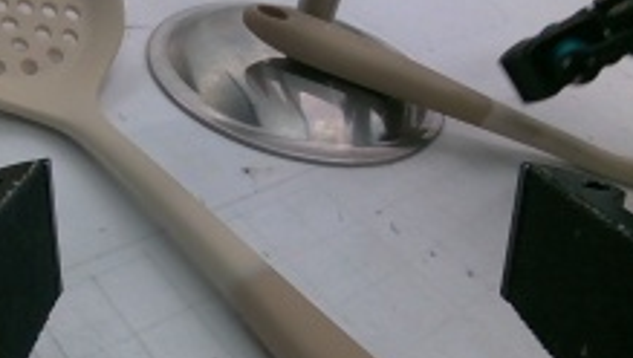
1. Could you tell me how far apart the point at (290,145) and the beige slotted spatula at pixel (417,85) really are (centimetres)?
6.5 cm
2. Between the point at (183,174) and the point at (73,264), how far is it (centimetres)?
6.1 cm
3. What's the depth to the beige slotted spatula at pixel (417,85) (centimetres)?
28.4 cm
4. What's farther from the viewpoint: the point at (290,145) or the point at (73,264)?
the point at (290,145)
